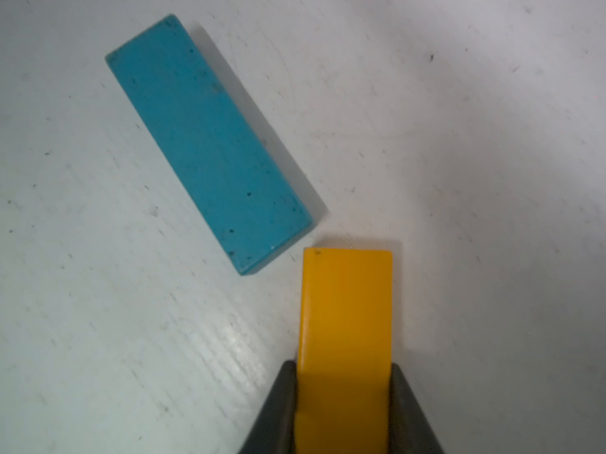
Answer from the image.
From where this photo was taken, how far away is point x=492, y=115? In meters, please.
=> 0.099 meters
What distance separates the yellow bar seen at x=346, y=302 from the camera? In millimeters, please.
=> 85 millimeters
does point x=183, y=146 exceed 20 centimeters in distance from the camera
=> No
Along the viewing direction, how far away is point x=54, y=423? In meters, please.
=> 0.105 meters
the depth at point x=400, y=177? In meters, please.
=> 0.101 meters
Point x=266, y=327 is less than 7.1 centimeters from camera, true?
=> No
